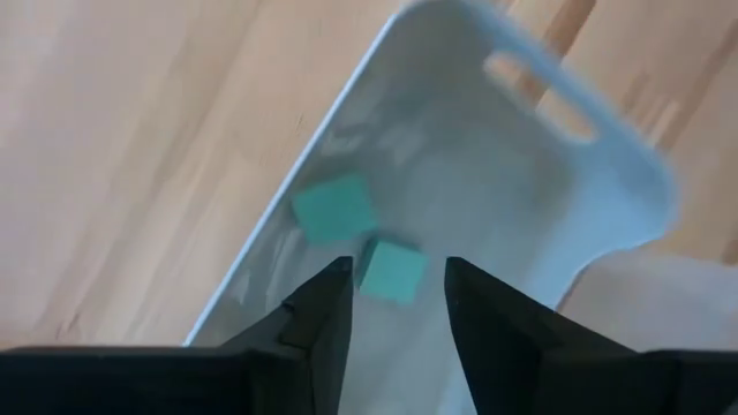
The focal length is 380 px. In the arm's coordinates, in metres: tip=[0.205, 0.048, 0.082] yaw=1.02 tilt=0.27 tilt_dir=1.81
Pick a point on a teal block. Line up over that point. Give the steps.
Teal block: at (331, 206)
Spot straight below the gripper: (361, 224)
Error right in the picture ≈ -0.015 m
Error up in the picture ≈ 0.009 m
Picture right, in the arm's axes = (cos(yaw), sin(yaw)) = (cos(1.02), sin(1.02)) = (0.523, 0.852)
Picture up, in the arm's axes = (-sin(yaw), cos(yaw)) = (-0.852, 0.523)
Move = error right × picture right + error up × picture up = -0.015 × (0.523, 0.852) + 0.009 × (-0.852, 0.523) = (-0.016, -0.008) m
Goal = tip + move = (0.205, 0.048) + (-0.016, -0.008) = (0.189, 0.040) m
Length of the move = √((-0.016)² + (-0.008)²) = 0.018 m
Lined up before the move (within 0.02 m)? 0.018 < 0.02, so yes
